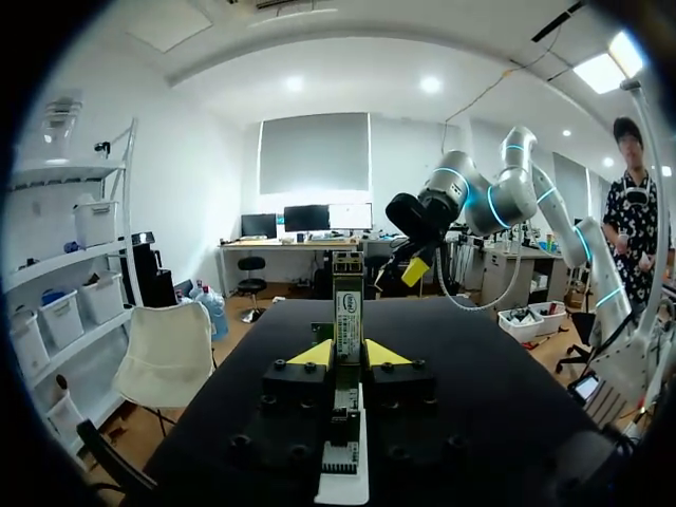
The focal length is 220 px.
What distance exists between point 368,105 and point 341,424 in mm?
3250

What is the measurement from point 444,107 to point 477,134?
2.270 feet

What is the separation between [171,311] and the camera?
2.756 feet

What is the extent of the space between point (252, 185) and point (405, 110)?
251.8cm

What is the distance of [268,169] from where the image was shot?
9.849 ft

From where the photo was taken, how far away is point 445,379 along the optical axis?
342 millimetres

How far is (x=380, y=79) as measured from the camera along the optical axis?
73.16 inches

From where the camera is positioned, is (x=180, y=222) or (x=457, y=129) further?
(x=457, y=129)

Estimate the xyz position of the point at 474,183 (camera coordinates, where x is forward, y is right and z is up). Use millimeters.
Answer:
(410, 277, 165)

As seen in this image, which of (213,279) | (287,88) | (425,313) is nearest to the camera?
(425,313)

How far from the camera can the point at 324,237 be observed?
2.88 meters

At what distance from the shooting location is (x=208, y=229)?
2.36m

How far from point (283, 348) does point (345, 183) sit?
279.1cm

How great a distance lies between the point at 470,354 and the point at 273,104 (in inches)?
126.90

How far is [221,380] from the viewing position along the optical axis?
0.33 meters

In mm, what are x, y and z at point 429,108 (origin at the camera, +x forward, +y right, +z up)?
(2411, 1122, 2075)

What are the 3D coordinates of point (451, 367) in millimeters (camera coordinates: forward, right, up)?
(375, 208, -219)

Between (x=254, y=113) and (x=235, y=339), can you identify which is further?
(x=254, y=113)

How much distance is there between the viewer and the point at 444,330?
52.2 centimetres

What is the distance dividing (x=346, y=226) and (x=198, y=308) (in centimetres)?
222.0

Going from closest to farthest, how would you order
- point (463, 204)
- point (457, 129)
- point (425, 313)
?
1. point (463, 204)
2. point (425, 313)
3. point (457, 129)

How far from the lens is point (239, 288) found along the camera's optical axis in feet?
6.67

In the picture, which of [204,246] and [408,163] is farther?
[408,163]
